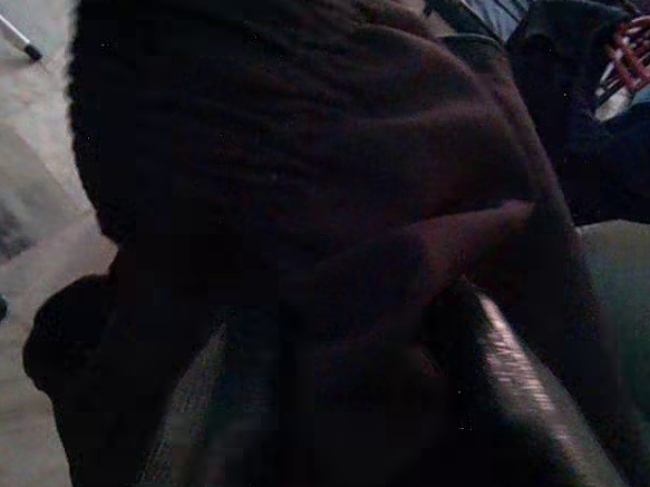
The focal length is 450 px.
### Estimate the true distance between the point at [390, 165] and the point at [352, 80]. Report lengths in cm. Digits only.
1.8

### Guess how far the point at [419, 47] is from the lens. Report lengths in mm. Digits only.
93

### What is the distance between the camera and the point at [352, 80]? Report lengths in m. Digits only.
0.087

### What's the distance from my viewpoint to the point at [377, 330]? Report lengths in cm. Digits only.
7.2

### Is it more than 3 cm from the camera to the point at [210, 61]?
Yes.

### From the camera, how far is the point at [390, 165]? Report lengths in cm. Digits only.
8.6

